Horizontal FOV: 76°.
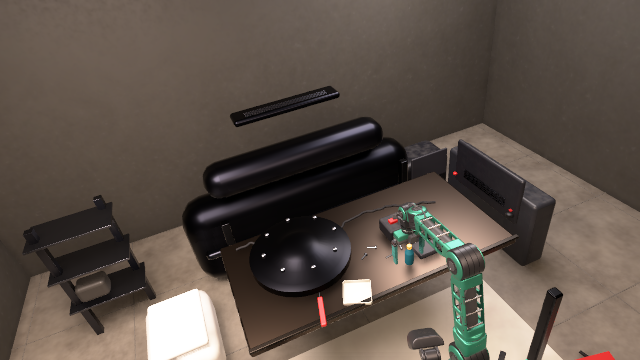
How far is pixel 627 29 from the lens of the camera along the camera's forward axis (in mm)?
3042

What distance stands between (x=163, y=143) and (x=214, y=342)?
1.782m

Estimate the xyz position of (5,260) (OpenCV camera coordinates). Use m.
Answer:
(-2.623, 0.671, 3.393)

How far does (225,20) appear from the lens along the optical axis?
3.225 m

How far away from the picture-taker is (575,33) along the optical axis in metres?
3.436

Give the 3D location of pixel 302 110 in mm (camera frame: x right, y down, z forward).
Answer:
(-167, -664, 3888)

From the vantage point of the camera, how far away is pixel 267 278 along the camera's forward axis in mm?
2228

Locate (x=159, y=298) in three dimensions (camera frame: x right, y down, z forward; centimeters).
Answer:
(-130.3, 96.2, 330.3)

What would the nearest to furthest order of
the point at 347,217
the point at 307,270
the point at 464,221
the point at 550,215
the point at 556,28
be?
the point at 307,270, the point at 464,221, the point at 347,217, the point at 550,215, the point at 556,28

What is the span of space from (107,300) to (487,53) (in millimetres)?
4265

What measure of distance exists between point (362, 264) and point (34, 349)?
8.588 ft

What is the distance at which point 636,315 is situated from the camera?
2.672 meters

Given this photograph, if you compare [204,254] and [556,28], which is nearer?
[204,254]

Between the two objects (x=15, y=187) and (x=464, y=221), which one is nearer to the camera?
(x=464, y=221)

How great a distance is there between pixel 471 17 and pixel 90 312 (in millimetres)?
4267

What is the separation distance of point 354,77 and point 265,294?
2426 millimetres

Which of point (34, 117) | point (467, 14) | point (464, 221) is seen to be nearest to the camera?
point (464, 221)

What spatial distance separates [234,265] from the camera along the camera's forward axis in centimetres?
243.1

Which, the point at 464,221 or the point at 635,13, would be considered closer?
the point at 464,221

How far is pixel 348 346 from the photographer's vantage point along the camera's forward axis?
274.3cm

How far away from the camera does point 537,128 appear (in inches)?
163.15

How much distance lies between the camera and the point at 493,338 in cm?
266.0

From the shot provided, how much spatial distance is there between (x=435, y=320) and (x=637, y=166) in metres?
2.137
